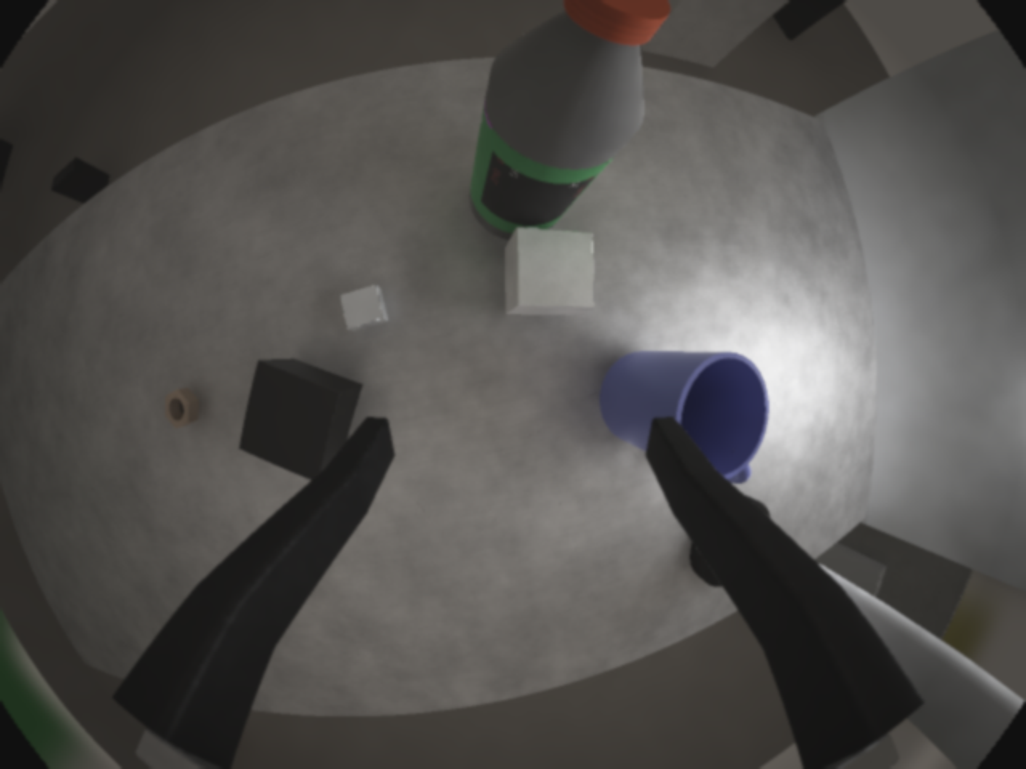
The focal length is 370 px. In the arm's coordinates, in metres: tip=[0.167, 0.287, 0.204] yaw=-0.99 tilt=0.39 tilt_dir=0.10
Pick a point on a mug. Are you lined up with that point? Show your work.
Mug: at (709, 407)
Spot straight below the gripper: (483, 396)
Error right in the image ≈ 0.146 m
Error up in the image ≈ -0.007 m
Image right, in the arm's axes = (cos(yaw), sin(yaw)) = (cos(-0.99), sin(-0.99)) = (0.549, -0.836)
Image up, in the arm's axes = (-sin(yaw), cos(yaw)) = (0.836, 0.549)
Move = error right · image right + error up · image up = 0.146 · (0.549, -0.836) + (-0.007) · (0.836, 0.549) = (0.074, -0.126) m
Target = tip + move = (0.167, 0.287) + (0.074, -0.126) = (0.241, 0.161) m
Length of the move = √(0.074² + (-0.126)²) = 0.146 m
Lined up (within 0.02 m)? 0.146 ≥ 0.02, so no
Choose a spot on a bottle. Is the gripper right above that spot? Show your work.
Bottle: at (560, 111)
Spot straight below the gripper: (483, 396)
Error right in the image ≈ 0.012 m
Error up in the image ≈ 0.112 m
Image right, in the arm's axes = (cos(yaw), sin(yaw)) = (cos(-0.99), sin(-0.99)) = (0.549, -0.836)
Image up, in the arm's axes = (-sin(yaw), cos(yaw)) = (0.836, 0.549)
Move = error right · image right + error up · image up = 0.012 · (0.549, -0.836) + 0.112 · (0.836, 0.549) = (0.100, 0.051) m
Target = tip + move = (0.167, 0.287) + (0.100, 0.051) = (0.267, 0.338) m
Length of the move = √(0.100² + 0.051²) = 0.112 m
Lined up (within 0.02 m)? 0.112 ≥ 0.02, so no
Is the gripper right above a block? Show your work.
Block: at (549, 273)
Spot straight below the gripper: (483, 396)
Error right in the image ≈ 0.032 m
Error up in the image ≈ 0.072 m
Image right, in the arm's axes = (cos(yaw), sin(yaw)) = (cos(-0.99), sin(-0.99)) = (0.549, -0.836)
Image up, in the arm's axes = (-sin(yaw), cos(yaw)) = (0.836, 0.549)
Move = error right · image right + error up · image up = 0.032 · (0.549, -0.836) + 0.072 · (0.836, 0.549) = (0.078, 0.013) m
Target = tip + move = (0.167, 0.287) + (0.078, 0.013) = (0.245, 0.300) m
Length of the move = √(0.078² + 0.013²) = 0.079 m
Lined up (within 0.02 m)? 0.079 ≥ 0.02, so no
